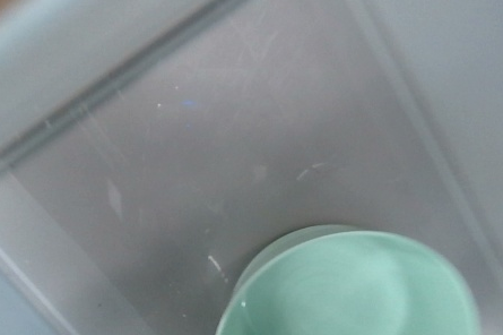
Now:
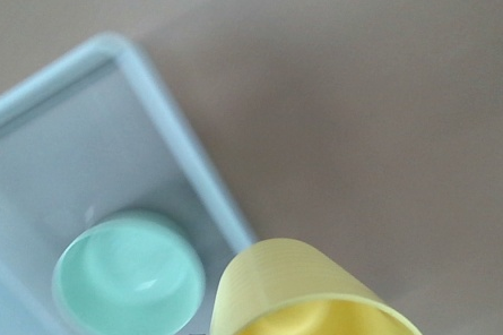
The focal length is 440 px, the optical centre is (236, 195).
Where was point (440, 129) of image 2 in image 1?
out of view
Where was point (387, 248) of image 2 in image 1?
out of view
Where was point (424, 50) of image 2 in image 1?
out of view
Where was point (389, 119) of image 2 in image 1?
out of view
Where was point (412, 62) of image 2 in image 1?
out of view
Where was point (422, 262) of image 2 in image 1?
out of view
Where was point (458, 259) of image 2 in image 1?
out of view
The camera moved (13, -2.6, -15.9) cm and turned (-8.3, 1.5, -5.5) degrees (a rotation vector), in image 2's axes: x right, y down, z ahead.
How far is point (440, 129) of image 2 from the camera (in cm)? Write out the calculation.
Same point in image 1: out of view, so can't triangulate
Estimated depth ≈ 37.9 cm
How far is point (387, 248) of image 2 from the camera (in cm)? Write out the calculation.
Same point in image 1: out of view, so can't triangulate
Estimated depth ≈ 42.6 cm
